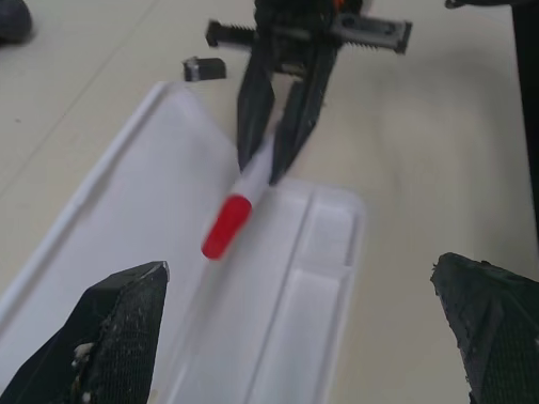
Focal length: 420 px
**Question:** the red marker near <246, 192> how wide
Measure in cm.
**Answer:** 1.3 cm

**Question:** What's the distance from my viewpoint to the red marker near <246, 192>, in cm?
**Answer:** 20.2 cm

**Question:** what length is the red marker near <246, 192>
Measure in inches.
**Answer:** 2.5 in

